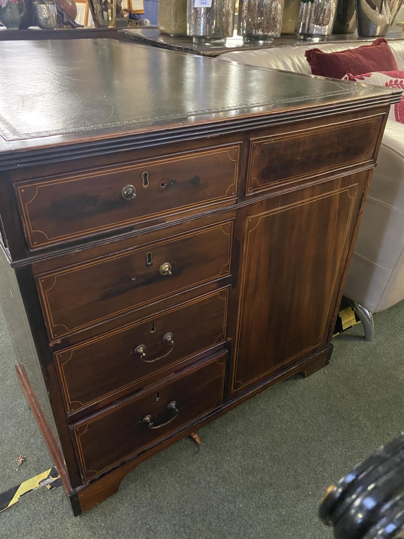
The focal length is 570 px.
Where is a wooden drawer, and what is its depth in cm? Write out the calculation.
Pixel: (107, 194)
Edge pixels: (23, 218), (238, 166)
Apparent size = sqrt((238 - 23)^2 + (218 - 166)^2) = 221 px
Real size: about 40.9 cm
Distance from the camera = focal length * real size / apparent size = 570 * 40.9 / 221 = 105.5 cm
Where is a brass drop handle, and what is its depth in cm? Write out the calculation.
Pixel: (165, 340)
Edge pixels: (140, 356), (173, 340)
Apparent size = sqrt((173 - 140)^2 + (356 - 340)^2) = 37 px
Real size: about 8.1 cm
Distance from the camera = focal length * real size / apparent size = 570 * 8.1 / 37 = 124.8 cm
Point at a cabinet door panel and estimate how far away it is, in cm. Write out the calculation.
Pixel: (291, 275)
Edge pixels: (244, 390), (328, 181)
Apparent size = sqrt((328 - 244)^2 + (390 - 181)^2) = 225 px
Real size: about 55.3 cm
Distance from the camera = focal length * real size / apparent size = 570 * 55.3 / 225 = 140.1 cm
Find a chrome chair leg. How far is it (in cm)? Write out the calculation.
Pixel: (364, 319)
Edge pixels: (347, 298), (372, 339)
Apparent size = sqrt((372 - 347)^2 + (339 - 298)^2) = 48 px
Real size: about 15.4 cm
Distance from the camera = focal length * real size / apparent size = 570 * 15.4 / 48 = 182.9 cm
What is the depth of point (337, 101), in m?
1.206
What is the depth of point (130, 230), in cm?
108.9
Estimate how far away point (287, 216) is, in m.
1.296
